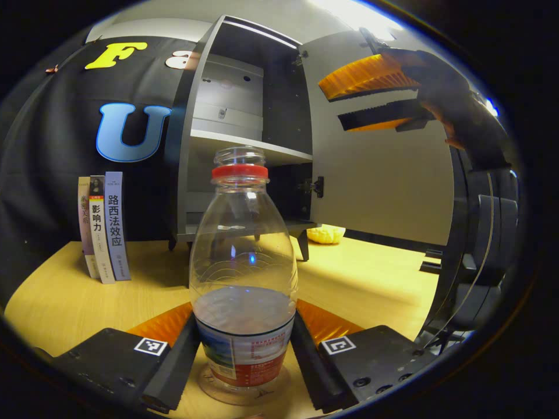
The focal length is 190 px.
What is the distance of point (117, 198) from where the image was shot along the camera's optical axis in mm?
252

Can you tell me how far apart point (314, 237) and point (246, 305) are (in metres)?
0.68

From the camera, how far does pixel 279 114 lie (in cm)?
63.4

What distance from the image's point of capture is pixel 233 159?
0.324 ft

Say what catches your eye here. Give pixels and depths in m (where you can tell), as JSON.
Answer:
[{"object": "bottle", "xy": [243, 273], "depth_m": 0.086}, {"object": "door", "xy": [384, 169], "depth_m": 0.353}, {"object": "coaster", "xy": [244, 392]}]

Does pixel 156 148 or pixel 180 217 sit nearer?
pixel 180 217

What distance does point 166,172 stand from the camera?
392 mm

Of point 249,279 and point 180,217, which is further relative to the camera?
point 180,217

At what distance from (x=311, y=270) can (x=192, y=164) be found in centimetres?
50.2

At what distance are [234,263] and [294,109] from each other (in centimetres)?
64.9

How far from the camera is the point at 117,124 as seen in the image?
0.44 meters

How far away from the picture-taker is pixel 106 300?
19.1cm

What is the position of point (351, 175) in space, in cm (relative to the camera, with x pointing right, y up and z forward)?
(17.6, 9.1, 42.1)

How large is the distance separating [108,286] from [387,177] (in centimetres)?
65.4

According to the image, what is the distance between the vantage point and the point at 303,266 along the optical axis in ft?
1.68

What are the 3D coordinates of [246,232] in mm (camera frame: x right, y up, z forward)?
(-16, -13, 91)

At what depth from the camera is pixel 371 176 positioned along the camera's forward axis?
38.0cm

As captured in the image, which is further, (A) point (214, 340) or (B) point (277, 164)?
(B) point (277, 164)
